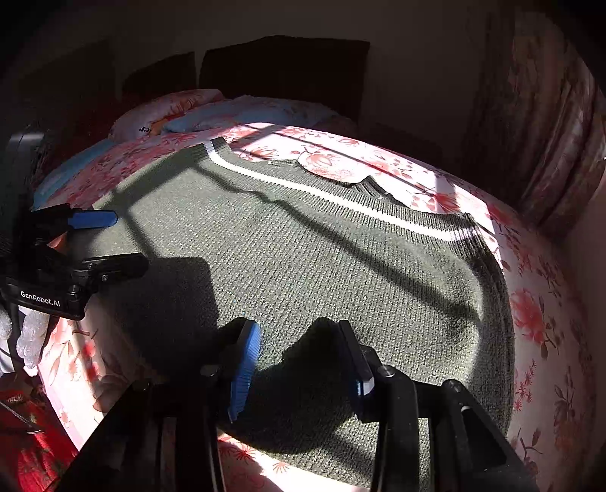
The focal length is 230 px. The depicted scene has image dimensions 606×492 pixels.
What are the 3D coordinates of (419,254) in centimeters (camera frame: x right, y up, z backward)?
(9.6, 0.7, -16.7)

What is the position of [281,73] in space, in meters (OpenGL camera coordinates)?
(-0.124, 1.431, -1.326)

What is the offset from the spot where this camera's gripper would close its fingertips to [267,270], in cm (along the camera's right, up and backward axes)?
(-2.1, 3.2, -2.3)

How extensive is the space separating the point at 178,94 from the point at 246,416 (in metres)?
1.619

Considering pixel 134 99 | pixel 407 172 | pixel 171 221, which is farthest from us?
pixel 134 99

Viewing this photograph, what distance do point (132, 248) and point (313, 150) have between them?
0.322m

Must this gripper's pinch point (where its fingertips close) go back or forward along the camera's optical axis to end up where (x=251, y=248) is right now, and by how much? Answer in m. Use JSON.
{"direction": "forward", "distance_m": 0.033}

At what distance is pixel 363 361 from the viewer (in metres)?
0.079

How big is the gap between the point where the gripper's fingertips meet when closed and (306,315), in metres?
0.008

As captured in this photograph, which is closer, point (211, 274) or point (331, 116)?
point (211, 274)

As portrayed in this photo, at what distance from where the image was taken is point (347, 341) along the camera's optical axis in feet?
0.306

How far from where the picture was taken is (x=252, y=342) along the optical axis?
9.6 centimetres

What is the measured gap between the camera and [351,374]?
7.5 cm

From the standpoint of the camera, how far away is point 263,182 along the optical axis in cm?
23.9

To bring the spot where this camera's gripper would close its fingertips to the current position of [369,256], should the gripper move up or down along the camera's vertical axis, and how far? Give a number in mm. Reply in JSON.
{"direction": "up", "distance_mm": 41}

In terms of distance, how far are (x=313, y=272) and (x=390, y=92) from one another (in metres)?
1.667

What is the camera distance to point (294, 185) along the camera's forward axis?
0.236 meters

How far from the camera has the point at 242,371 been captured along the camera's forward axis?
0.076m

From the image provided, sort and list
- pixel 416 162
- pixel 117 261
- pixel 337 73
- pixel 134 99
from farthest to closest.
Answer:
pixel 134 99, pixel 337 73, pixel 416 162, pixel 117 261

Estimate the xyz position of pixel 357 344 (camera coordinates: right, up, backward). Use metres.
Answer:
(0.025, -0.034, -0.091)

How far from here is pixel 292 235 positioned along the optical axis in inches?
6.75

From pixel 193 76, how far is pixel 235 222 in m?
2.557

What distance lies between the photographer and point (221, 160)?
27.7 cm

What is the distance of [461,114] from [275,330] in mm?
1703

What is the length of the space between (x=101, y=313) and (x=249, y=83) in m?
2.033

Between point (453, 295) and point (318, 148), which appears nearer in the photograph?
point (453, 295)
